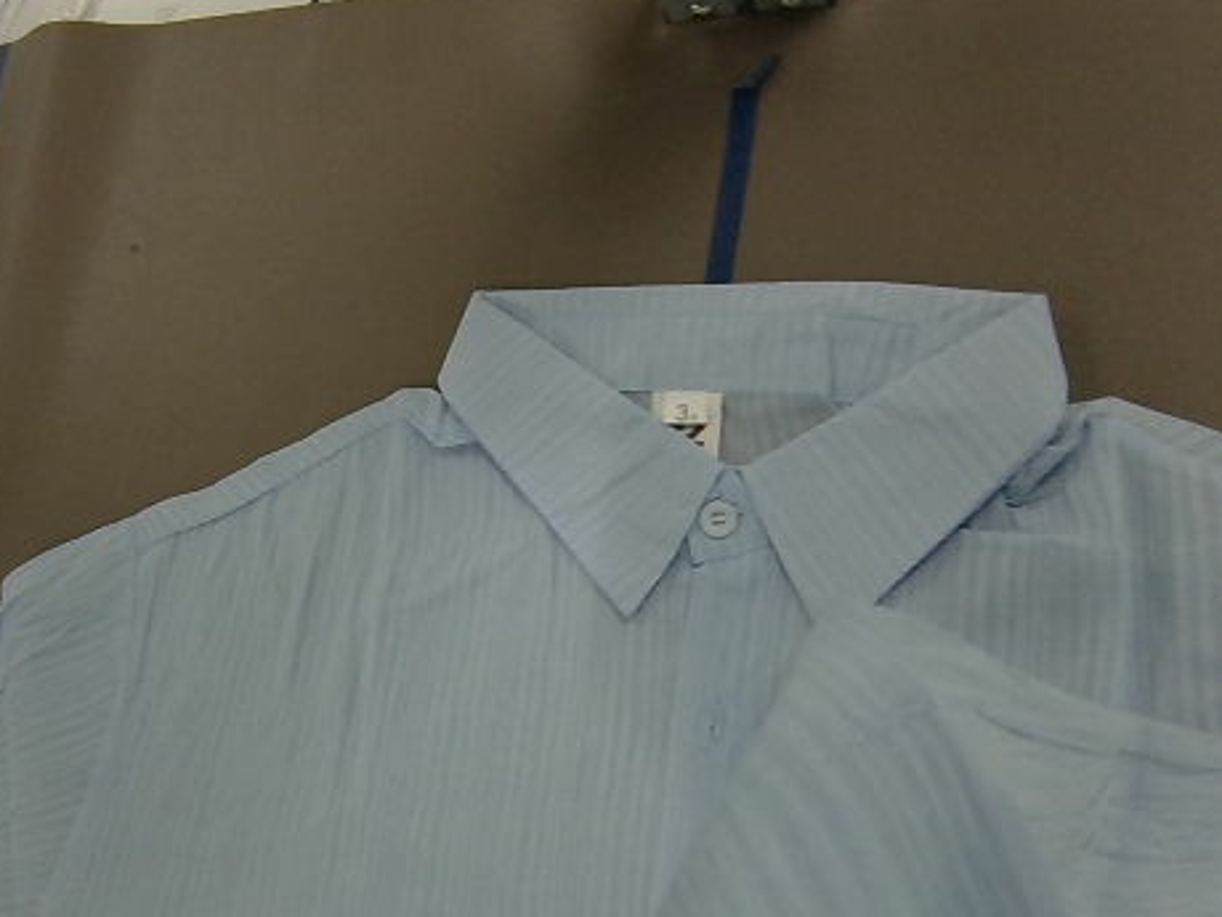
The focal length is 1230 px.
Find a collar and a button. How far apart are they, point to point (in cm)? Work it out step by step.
Collar: pixel (944, 378), depth ≈ 39.0 cm
Button: pixel (718, 519), depth ≈ 41.3 cm
Offset across the image ≈ 8.1 cm
Depth offset = 41.3 − 39.0 = 2.3 cm
Straight-line distance = √(offset across the image² + depth offset²) = √(8.1² + 2.3²) = 8.4 cm
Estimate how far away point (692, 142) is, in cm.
45.4
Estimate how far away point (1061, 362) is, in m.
0.377
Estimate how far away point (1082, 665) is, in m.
0.358
